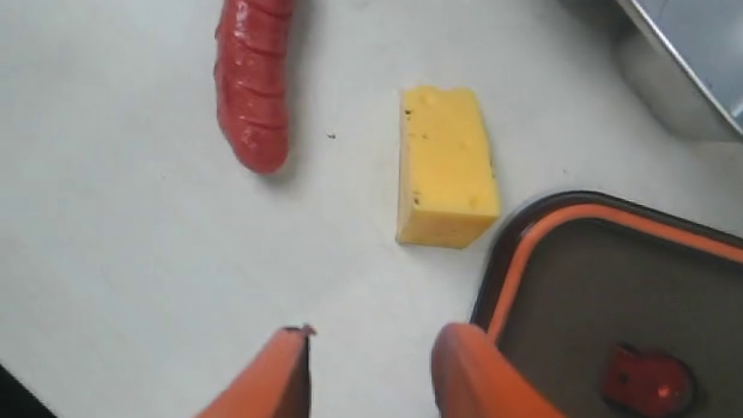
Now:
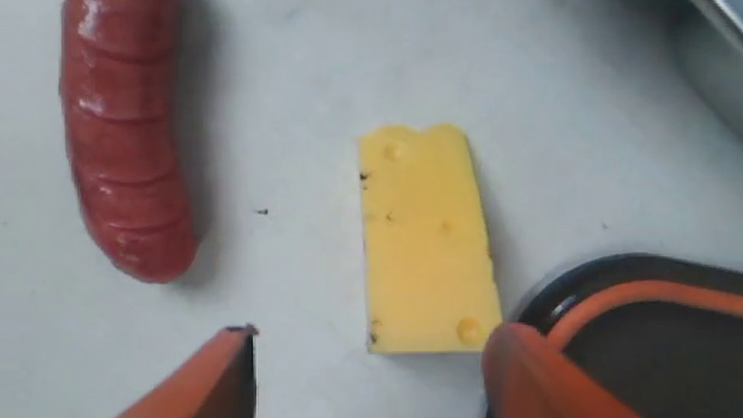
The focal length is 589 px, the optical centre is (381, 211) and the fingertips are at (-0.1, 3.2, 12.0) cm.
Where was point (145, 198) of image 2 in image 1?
[266, 104]
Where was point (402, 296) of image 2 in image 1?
[434, 180]
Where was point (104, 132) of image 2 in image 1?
[247, 55]
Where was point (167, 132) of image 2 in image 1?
[282, 66]
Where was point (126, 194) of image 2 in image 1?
[255, 99]
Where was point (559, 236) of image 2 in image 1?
[534, 174]
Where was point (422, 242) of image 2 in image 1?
[447, 152]
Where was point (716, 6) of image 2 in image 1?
[644, 20]
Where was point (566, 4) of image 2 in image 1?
[544, 19]
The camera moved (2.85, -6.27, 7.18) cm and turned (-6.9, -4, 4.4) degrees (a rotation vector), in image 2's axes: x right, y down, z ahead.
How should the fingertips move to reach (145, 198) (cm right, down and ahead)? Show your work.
Match in image 1: (266, 104)
Lens distortion: small
Without the rotation = (266, 104) rotated by (6.9, 4, -4.4) degrees = (295, 38)
Shift in y = 38 - 198 = -160 px
Pixels from centre = 38 - 211 = -173 px
Depth = (focal length * move down - pixels from centre * move ahead) / shift = (589 * (-6.27) - (-173) * 7.18) / (-160) = (-3693.03 - (-1242.14)) / (-160) = -2450.89 / (-160) = 15.3 cm
Right of the camera = (x - centre x) * depth / focal length = (145 - 381) * 15.3 / 589 = -6.1 cm
Down from the camera = (y - centre y) * depth / focal length = (198 - 211) * 15.3 / 589 = -0.3 cm
From the fingertips = (right, down, depth) - fingertips = (-6.1, -0.3, 15.3) - (-0.1, 3.2, 12.0) = (-6.0, -3.5, 3.3) cm
Would closing now pinch that exact spot? no
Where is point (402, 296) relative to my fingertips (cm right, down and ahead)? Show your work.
Match in image 1: (434, 180)
Lens distortion: small
Without the rotation = (434, 180) rotated by (6.9, 4, -4.4) degrees = (471, 102)
Shift in y = 102 - 296 = -194 px
Pixels from centre = 102 - 211 = -109 px
Depth = (focal length * move down - pixels from centre * move ahead) / shift = (589 * (-6.27) - (-109) * 7.18) / (-194) = (-3693.03 - (-782.62)) / (-194) = -2910.41 / (-194) = 15.0 cm
Right of the camera = (x - centre x) * depth / focal length = (402 - 381) * 15.0 / 589 = 0.5 cm
Down from the camera = (y - centre y) * depth / focal length = (296 - 211) * 15.0 / 589 = 2.2 cm
From the fingertips = (right, down, depth) - fingertips = (0.5, 2.2, 15.0) - (-0.1, 3.2, 12.0) = (0.6, -1.0, 3.0) cm
Would closing now pinch that exact spot? no
